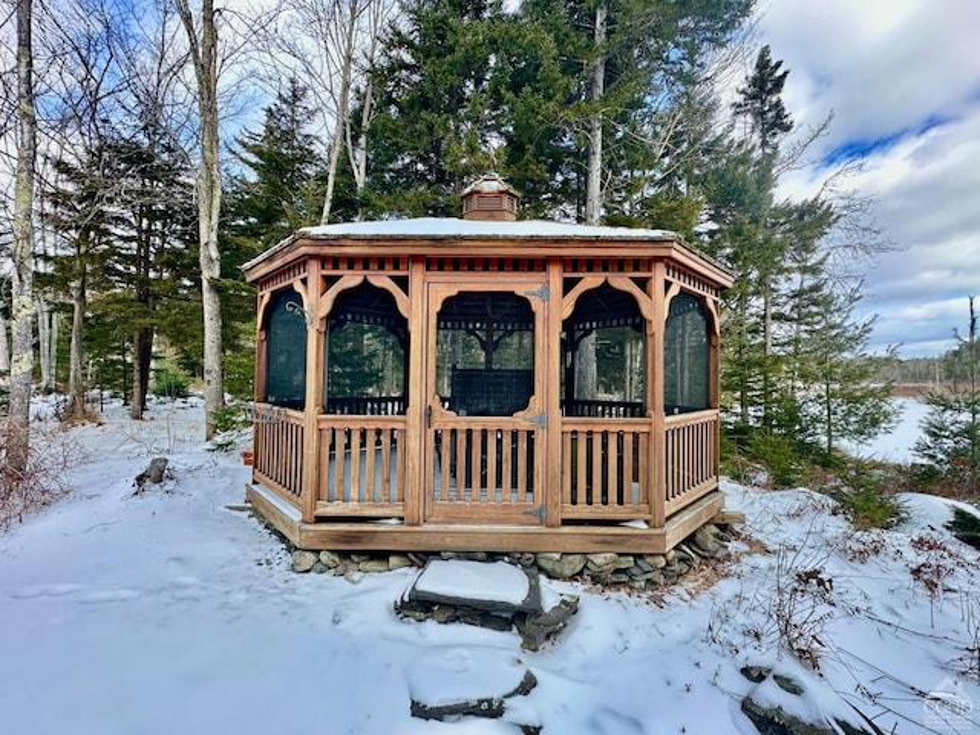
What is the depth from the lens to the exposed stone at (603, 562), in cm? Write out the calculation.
Edge pixels: (586, 560), (617, 558)
True span parallel to the image plane ≈ 26.6 cm
Span in the image = √((617 - 586)² + (560 - 558)²) = 31 px
Focal length ≈ 460 px
Depth = focal length × true span / span in the image = 460 × 26.6 / 31 = 394.7 cm
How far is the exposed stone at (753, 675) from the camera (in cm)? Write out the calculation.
Edge pixels: (739, 670), (770, 672)
True span parallel to the image plane ≈ 18.9 cm
Span in the image = √((770 - 739)² + (672 - 670)²) = 31 px
Depth = focal length × true span / span in the image = 460 × 18.9 / 31 = 280.5 cm
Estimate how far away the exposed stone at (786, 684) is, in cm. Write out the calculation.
Edge pixels: (772, 678), (804, 691)
True span parallel to the image plane ≈ 19.3 cm
Span in the image = √((804 - 772)² + (691 - 678)²) = 35 px
Depth = focal length × true span / span in the image = 460 × 19.3 / 35 = 253.7 cm
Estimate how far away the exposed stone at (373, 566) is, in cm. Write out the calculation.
Edge pixels: (358, 566), (388, 566)
True span parallel to the image plane ≈ 25.9 cm
Span in the image = 388 - 358 = 30 px
Depth = focal length × true span / span in the image = 460 × 25.9 / 30 = 397.1 cm
